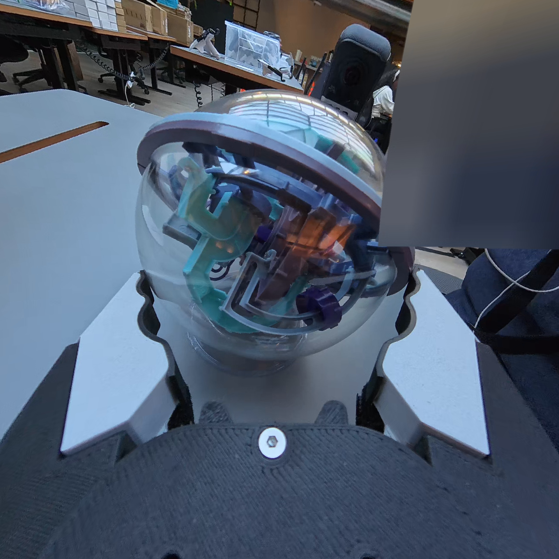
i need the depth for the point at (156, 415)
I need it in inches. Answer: 2.6 inches
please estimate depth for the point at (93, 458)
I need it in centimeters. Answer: 5.2 centimeters
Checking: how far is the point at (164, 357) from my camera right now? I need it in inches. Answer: 2.9 inches
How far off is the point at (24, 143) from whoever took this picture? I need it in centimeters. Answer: 33.8 centimeters
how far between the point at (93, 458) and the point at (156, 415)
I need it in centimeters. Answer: 1.5 centimeters
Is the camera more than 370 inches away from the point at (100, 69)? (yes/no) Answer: no
